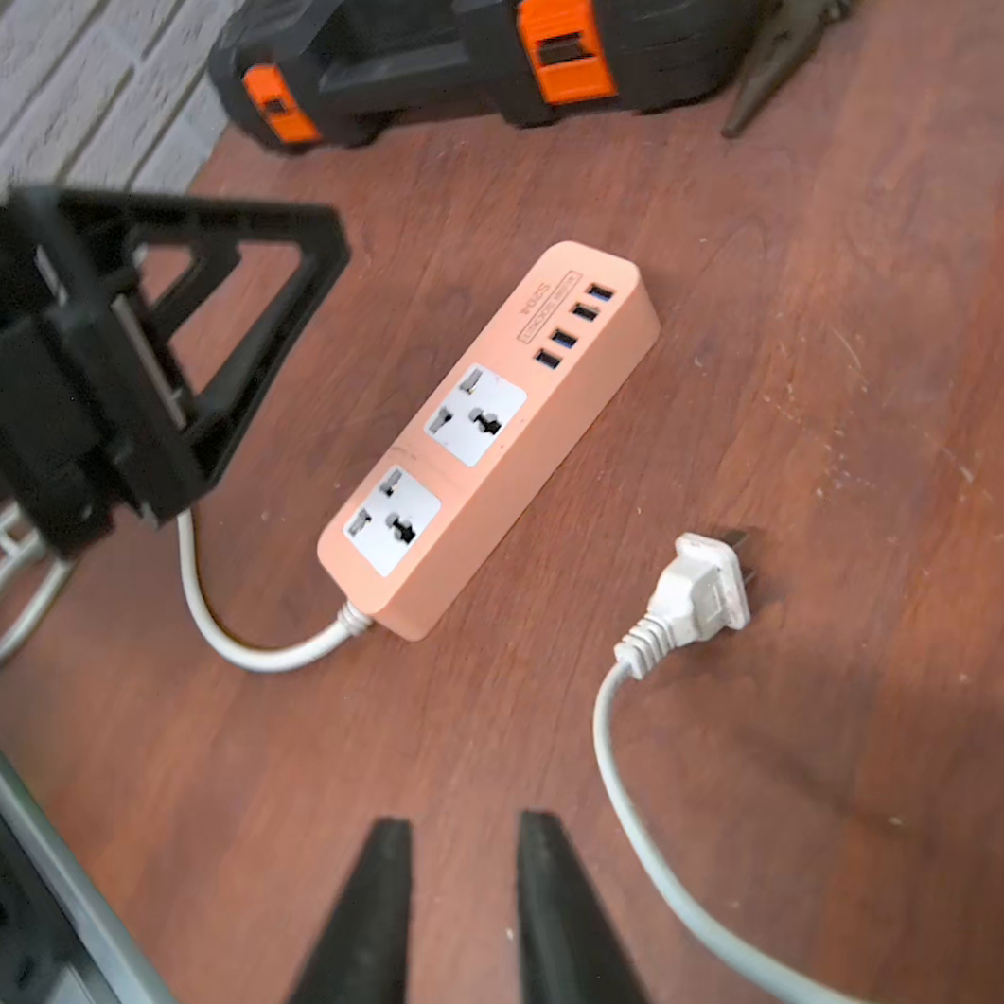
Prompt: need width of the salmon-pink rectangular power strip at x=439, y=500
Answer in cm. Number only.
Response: 5.6

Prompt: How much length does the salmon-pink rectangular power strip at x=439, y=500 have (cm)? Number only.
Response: 15.9

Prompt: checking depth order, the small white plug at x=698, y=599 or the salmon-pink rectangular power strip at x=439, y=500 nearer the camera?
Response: small white plug

